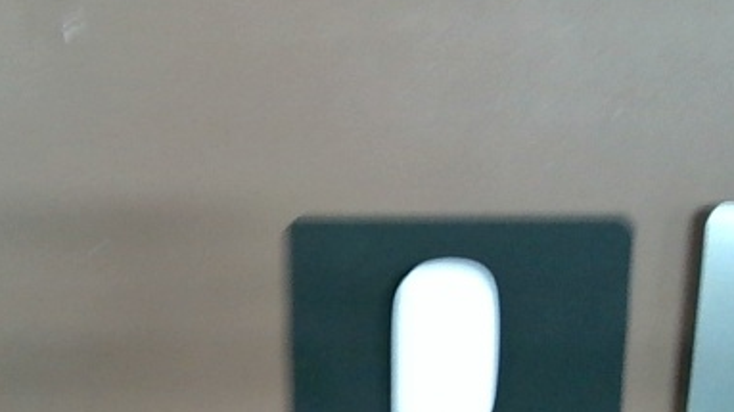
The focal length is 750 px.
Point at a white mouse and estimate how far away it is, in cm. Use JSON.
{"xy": [445, 305], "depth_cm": 43.9}
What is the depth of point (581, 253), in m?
0.439
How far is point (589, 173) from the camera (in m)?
0.430
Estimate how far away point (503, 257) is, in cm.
44.1
